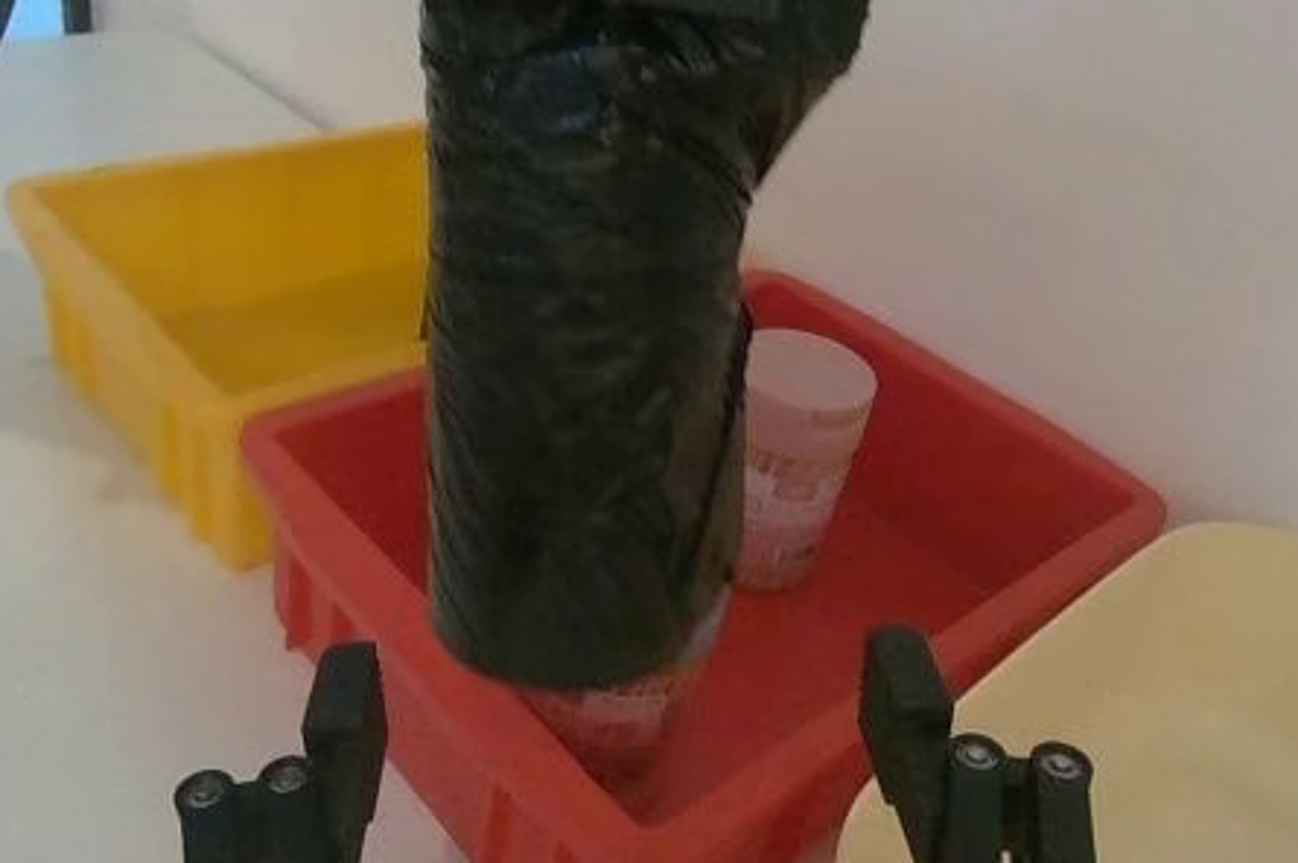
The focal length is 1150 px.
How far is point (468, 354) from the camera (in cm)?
15.8
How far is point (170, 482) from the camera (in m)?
0.385
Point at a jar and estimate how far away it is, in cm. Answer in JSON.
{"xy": [806, 450], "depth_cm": 36.4}
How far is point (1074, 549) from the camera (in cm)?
33.6
